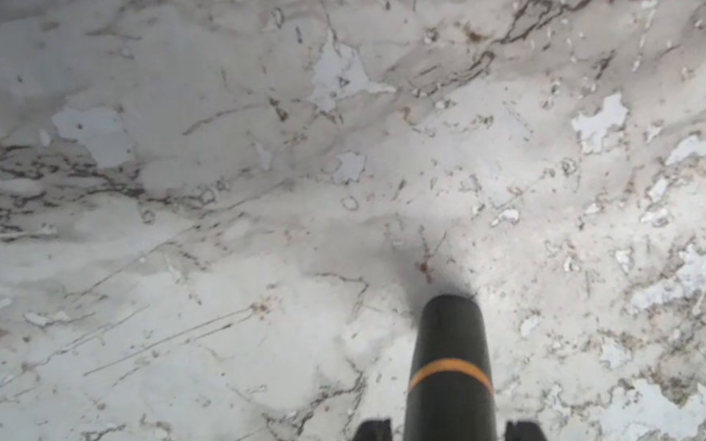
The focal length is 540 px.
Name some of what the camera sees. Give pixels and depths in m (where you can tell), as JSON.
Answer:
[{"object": "marble-print tabletop", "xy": [163, 63], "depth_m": 0.131}, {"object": "glossy gold band", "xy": [450, 366]}]

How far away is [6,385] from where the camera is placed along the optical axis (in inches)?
6.49

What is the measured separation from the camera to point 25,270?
0.152 meters

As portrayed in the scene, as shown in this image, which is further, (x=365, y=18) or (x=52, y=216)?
(x=52, y=216)

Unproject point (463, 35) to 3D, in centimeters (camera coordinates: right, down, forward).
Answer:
(2.8, -4.2, 12.5)

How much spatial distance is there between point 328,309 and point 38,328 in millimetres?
73

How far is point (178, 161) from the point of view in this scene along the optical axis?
0.460 ft

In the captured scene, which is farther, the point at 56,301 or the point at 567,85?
the point at 56,301

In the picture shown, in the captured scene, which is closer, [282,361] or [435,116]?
[435,116]

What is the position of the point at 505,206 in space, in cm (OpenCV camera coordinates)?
(4.2, -0.3, 14.1)

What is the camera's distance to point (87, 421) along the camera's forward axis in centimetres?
16.9

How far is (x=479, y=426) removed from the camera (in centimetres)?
10.6

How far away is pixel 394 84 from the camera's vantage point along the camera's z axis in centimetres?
13.0

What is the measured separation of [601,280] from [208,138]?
11.2 centimetres

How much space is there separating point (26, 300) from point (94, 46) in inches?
2.52

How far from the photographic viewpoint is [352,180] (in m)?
0.140

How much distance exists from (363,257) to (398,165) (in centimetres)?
2.6

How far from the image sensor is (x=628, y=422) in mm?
167
